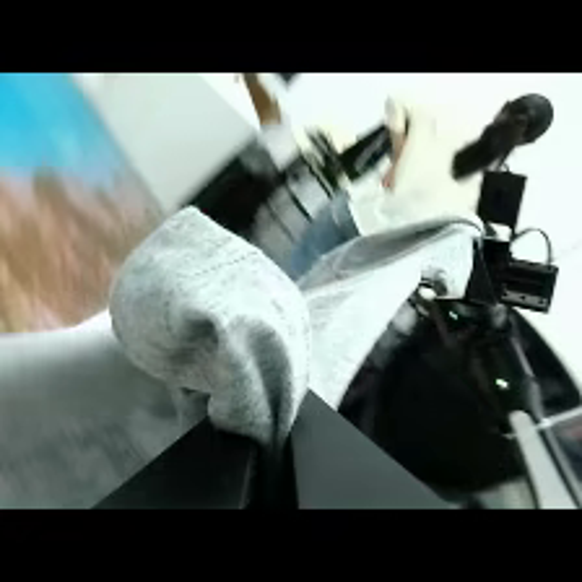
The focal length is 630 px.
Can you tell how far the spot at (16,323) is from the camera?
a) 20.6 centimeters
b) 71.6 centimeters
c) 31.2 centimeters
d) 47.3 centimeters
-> b
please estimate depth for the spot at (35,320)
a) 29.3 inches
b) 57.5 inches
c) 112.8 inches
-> a
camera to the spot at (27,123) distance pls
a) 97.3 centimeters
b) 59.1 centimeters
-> a
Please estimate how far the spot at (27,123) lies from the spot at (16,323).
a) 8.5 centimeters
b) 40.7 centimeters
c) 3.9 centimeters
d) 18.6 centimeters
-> b
